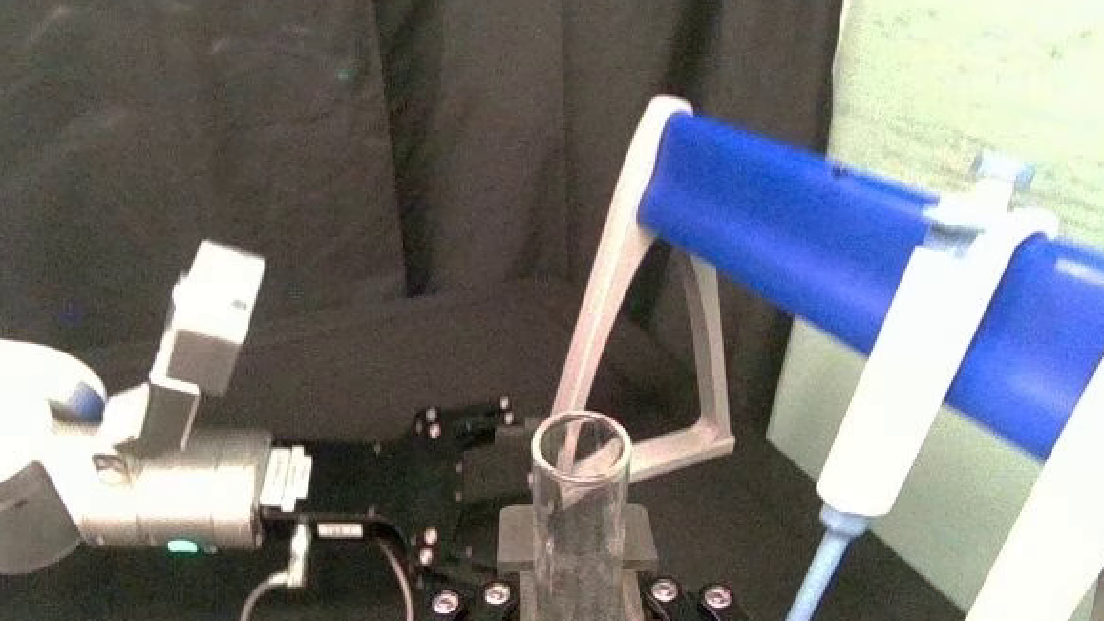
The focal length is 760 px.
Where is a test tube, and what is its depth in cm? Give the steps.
Position in the image: (579, 446)
Opposite edges: (535, 546), (623, 546)
Apparent size = 623 − 535 = 88 px
Actual size ≈ 1.6 cm
Depth = focal length × actual size ÷ apparent size = 760 × 1.6 ÷ 88 = 13.8 cm
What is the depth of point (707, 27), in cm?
78.1
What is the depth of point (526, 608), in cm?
13.5
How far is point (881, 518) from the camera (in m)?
0.881
